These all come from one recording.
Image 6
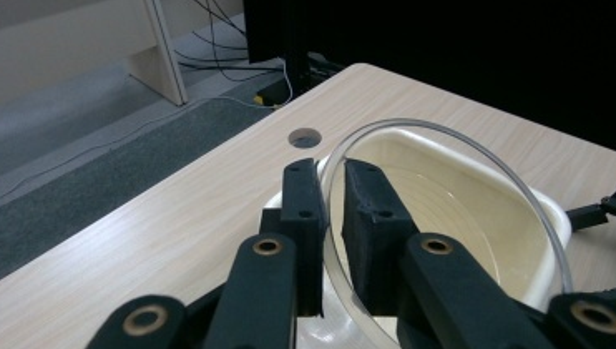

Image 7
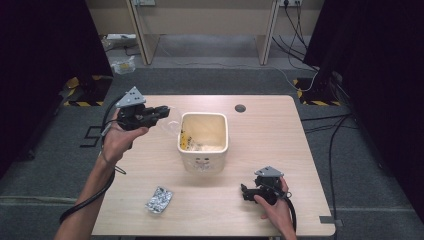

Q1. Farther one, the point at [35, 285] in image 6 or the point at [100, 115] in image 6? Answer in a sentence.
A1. The point at [100, 115] in image 6 is the farther one.

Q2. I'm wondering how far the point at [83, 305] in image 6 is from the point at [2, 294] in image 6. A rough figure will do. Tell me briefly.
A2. 9 cm or so.

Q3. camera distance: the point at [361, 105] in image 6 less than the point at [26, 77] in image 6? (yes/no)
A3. Yes

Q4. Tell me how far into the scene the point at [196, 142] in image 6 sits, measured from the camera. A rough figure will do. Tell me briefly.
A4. Looks like 156 cm.

